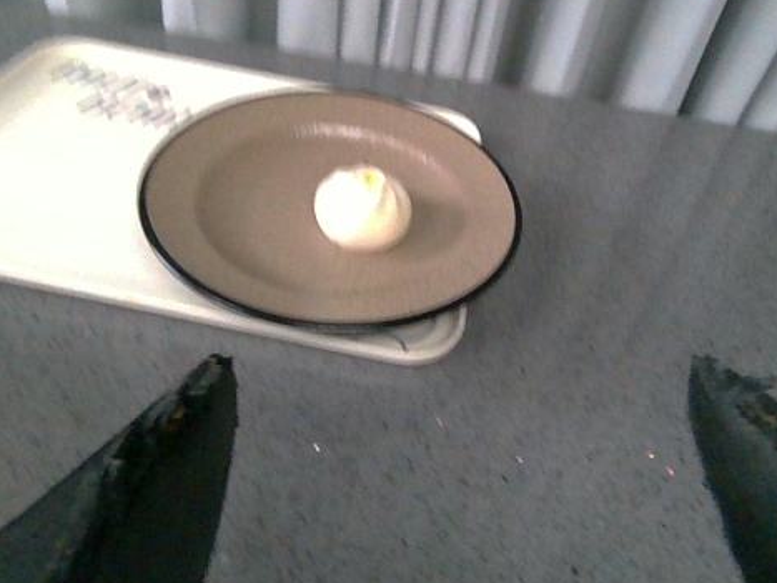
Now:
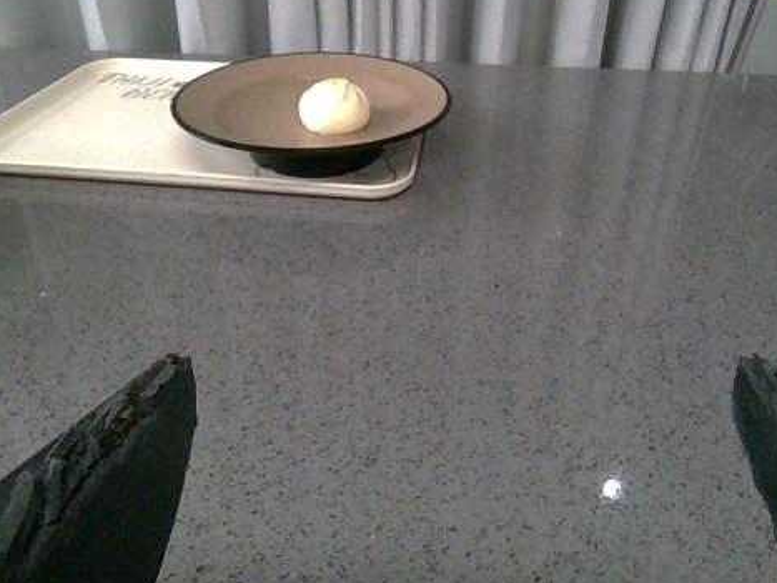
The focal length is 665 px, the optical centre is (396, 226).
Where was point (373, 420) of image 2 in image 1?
out of view
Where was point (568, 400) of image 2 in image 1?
out of view
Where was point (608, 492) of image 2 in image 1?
out of view
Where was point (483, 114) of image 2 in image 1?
[542, 191]
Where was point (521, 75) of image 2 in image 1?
[587, 120]
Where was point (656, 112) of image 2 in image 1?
[752, 209]
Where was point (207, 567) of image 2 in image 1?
out of view
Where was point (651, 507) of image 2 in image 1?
out of view
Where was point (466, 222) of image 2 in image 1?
[529, 420]
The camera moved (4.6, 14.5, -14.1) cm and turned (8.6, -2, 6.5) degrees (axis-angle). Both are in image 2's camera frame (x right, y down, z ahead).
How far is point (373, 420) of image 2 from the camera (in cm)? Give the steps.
Match in image 1: out of view, so can't triangulate
Depth by eye: about 30.5 cm
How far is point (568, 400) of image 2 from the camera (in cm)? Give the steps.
Match in image 1: out of view, so can't triangulate
Depth by eye: about 32.0 cm
